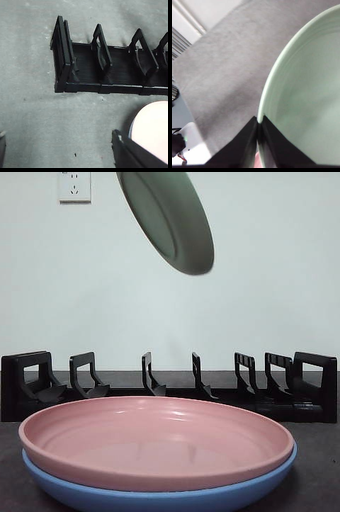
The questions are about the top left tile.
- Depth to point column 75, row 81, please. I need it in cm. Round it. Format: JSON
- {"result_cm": 40}
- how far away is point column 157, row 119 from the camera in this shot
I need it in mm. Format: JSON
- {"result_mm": 417}
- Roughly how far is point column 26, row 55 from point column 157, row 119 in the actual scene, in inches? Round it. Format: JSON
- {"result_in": 11}
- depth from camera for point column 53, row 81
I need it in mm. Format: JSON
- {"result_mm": 412}
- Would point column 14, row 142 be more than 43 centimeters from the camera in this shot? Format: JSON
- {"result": false}
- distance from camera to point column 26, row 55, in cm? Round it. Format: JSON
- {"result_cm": 43}
